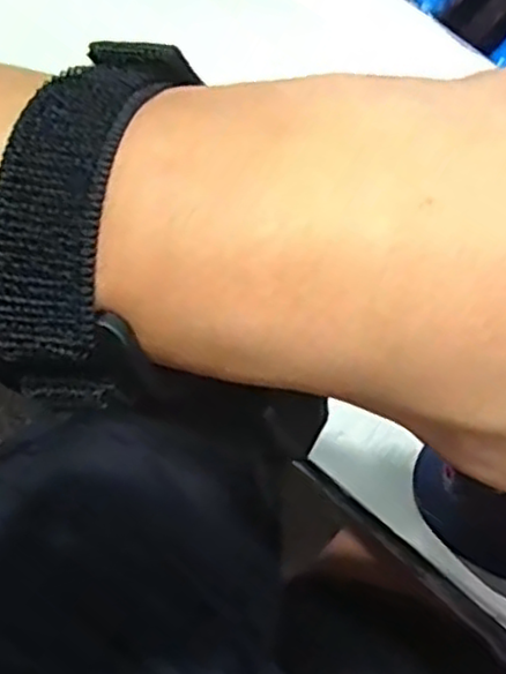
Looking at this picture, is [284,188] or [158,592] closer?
[284,188]

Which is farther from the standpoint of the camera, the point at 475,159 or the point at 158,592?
the point at 158,592

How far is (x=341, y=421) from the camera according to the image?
1.281 feet

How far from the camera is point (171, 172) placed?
0.438 ft

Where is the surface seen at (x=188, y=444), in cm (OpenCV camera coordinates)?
(-4.6, 7.5, 57.0)

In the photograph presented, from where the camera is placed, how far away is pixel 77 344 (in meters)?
0.142

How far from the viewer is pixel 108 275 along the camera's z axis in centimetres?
13.7

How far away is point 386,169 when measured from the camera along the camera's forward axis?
132 mm

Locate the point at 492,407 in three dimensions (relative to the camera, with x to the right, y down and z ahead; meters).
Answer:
(0.042, 0.012, 0.139)

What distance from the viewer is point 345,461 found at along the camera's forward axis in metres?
0.392

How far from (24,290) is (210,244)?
3.5cm

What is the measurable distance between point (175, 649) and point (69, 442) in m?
0.160

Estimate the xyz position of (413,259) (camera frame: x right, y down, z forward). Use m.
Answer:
(0.027, -0.013, 0.130)

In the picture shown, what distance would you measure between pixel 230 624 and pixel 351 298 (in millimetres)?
396

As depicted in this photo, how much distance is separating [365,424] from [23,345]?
0.267 metres

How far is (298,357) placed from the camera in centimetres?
13.6

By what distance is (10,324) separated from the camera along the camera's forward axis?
0.143 meters

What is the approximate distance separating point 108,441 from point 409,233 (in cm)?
44.5

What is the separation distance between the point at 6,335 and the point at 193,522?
39.3cm

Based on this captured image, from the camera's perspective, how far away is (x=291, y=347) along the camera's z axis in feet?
0.442
